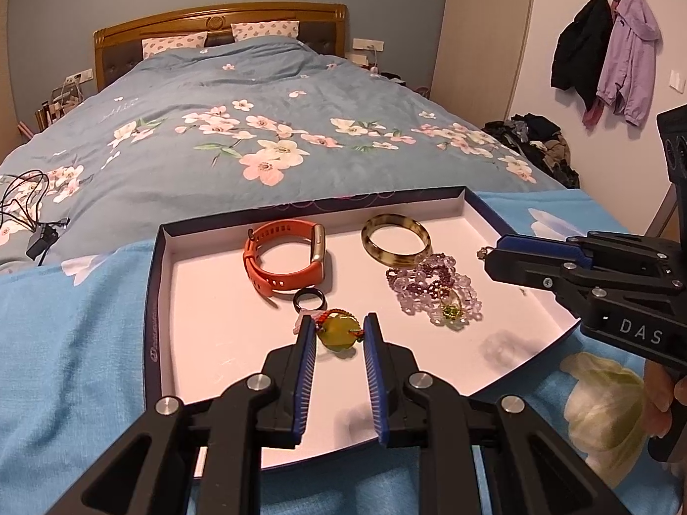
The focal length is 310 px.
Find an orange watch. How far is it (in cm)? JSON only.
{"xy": [266, 282], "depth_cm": 20.0}
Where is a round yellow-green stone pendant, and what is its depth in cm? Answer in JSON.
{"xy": [338, 332], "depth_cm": 12.3}
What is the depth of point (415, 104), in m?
1.019
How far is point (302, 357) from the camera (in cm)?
9.4
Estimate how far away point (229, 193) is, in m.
0.411
